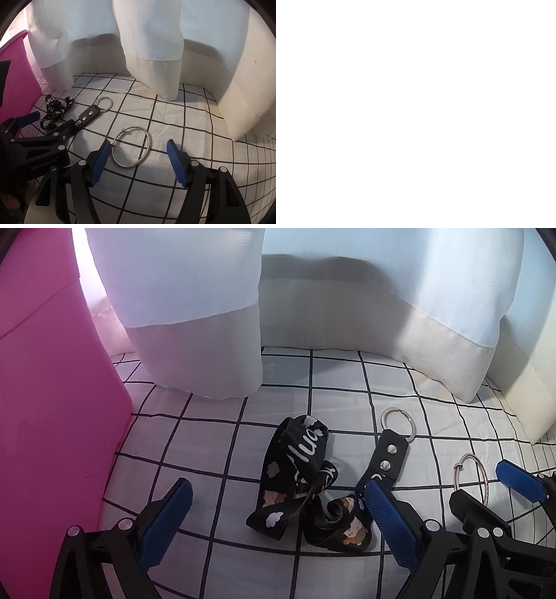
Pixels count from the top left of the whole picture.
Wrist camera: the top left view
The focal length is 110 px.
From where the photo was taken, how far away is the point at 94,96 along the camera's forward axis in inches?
6.69

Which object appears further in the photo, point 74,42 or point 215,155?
point 74,42

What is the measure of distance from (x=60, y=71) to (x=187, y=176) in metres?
0.25

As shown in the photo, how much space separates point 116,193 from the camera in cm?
9.1

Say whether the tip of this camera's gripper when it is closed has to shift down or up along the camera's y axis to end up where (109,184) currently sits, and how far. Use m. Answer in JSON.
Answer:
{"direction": "down", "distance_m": 0.037}

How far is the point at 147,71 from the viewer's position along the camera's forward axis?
5.18 inches

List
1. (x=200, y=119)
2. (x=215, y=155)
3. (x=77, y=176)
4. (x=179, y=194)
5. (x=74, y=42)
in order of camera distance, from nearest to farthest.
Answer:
(x=77, y=176)
(x=179, y=194)
(x=215, y=155)
(x=200, y=119)
(x=74, y=42)

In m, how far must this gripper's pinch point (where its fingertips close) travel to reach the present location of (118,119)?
0.05

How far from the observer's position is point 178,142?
0.400ft

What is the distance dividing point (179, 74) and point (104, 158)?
0.14 m

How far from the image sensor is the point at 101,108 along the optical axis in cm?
15.4

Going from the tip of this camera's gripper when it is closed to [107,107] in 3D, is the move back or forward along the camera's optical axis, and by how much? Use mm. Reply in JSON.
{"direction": "forward", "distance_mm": 26}

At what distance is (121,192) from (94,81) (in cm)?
19.8

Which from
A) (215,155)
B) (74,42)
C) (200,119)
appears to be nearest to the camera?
(215,155)

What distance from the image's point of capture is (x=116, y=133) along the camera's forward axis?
0.434 ft

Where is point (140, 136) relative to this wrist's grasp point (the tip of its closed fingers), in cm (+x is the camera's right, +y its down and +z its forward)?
(0.1, -1.3, 0.0)

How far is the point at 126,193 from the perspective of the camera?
0.09 m

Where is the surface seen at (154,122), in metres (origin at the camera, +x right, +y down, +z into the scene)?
(0.021, 0.006, 0.140)

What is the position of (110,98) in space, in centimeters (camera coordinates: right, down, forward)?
(-4.5, -3.2, 16.6)

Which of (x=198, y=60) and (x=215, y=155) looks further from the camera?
(x=198, y=60)

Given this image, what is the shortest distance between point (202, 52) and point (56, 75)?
27.6cm

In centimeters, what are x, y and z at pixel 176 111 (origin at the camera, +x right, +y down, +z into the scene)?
(5.5, -0.9, 14.8)

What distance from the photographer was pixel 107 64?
0.20 meters

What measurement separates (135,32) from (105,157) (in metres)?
0.14

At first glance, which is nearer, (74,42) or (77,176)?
(77,176)

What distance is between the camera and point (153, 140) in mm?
126

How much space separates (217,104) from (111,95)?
0.634 ft
